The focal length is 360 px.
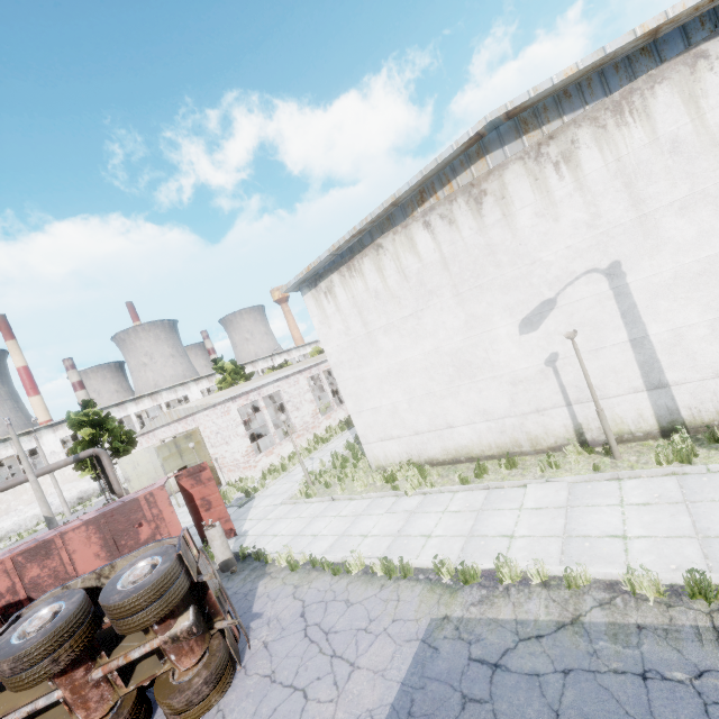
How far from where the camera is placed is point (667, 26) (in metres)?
7.04

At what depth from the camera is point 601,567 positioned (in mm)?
5988

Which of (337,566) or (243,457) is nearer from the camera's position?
(337,566)

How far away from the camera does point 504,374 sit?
10617 millimetres

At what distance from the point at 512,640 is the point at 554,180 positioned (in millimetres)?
9614

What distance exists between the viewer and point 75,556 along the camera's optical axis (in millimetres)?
10648

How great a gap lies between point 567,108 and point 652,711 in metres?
10.8

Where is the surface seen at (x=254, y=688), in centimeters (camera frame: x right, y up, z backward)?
(-186, -582, -637)

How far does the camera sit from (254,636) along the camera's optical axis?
7.70m

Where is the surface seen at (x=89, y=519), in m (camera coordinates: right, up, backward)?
(-8.16, -4.83, -10.85)

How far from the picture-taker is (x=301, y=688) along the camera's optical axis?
5.99 m

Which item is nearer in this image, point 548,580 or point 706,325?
point 548,580

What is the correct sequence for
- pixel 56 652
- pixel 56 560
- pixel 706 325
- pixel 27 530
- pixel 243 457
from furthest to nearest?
1. pixel 27 530
2. pixel 243 457
3. pixel 56 560
4. pixel 706 325
5. pixel 56 652

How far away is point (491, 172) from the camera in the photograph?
954 cm

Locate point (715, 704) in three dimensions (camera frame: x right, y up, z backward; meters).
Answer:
(3.76, -3.65, -3.80)

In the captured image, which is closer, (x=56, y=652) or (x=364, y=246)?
(x=56, y=652)

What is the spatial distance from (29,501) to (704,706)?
52.6 meters

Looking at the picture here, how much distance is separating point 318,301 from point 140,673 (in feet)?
36.0

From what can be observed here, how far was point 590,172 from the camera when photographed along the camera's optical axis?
332 inches

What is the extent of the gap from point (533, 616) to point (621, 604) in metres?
1.25

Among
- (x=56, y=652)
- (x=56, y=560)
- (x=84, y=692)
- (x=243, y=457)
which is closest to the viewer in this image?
(x=56, y=652)

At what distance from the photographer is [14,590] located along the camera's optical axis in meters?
10.0

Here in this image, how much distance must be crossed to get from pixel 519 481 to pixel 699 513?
3.56 metres
